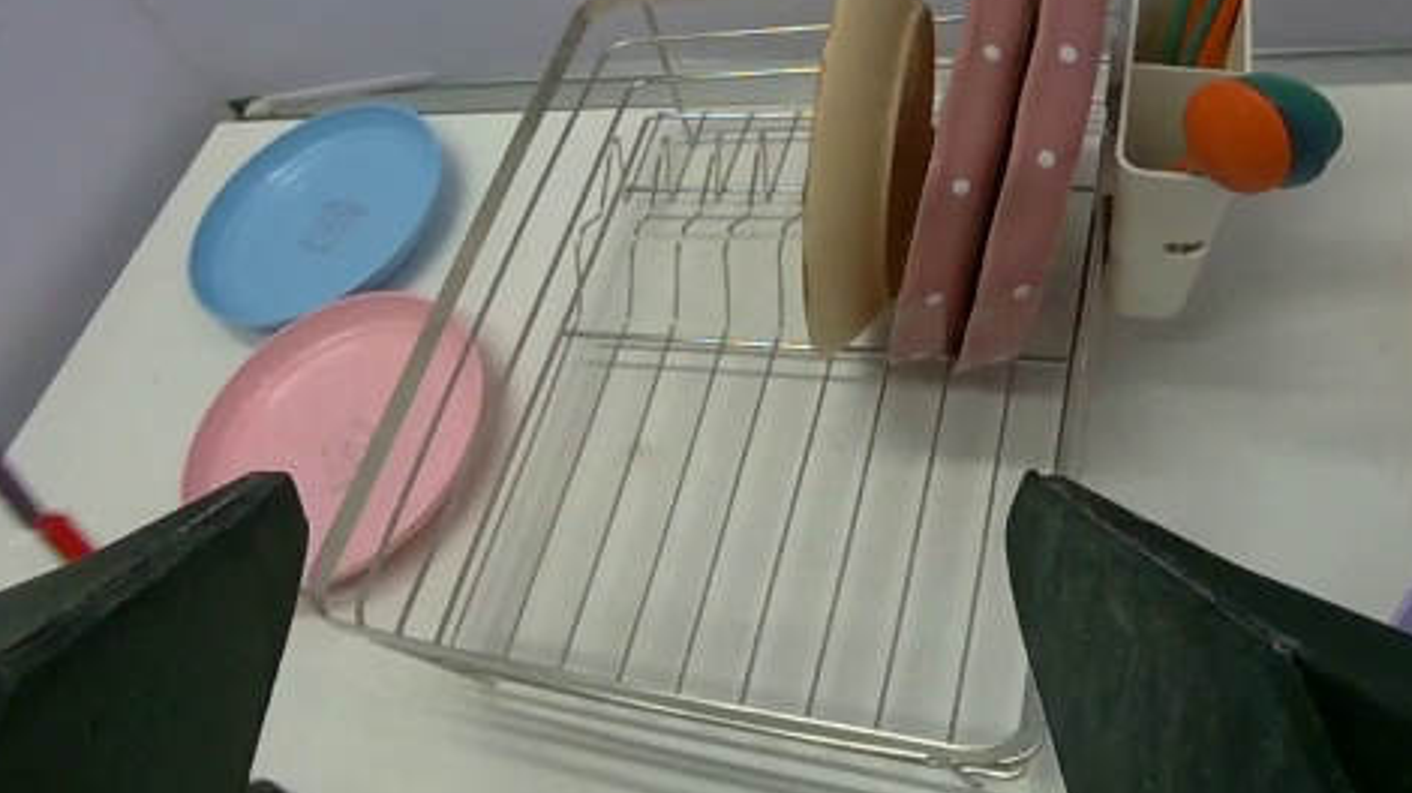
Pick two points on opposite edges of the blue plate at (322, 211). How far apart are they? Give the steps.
Physical size ≈ 20.0 cm
Edges: (186, 272), (445, 158)
Apparent size = √((445 - 186)² + (272 - 158)²) = 283 px
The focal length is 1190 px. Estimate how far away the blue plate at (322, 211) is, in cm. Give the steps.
Depth = focal length × physical size / apparent size = 1190 × 20.0 / 283 = 84.1 cm
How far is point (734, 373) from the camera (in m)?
0.632
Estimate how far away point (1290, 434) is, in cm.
51.0
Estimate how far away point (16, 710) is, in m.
0.085
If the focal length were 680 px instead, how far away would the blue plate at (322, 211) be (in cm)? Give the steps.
Depth = focal length × physical size / apparent size = 680 × 20.0 / 283 = 48.1 cm
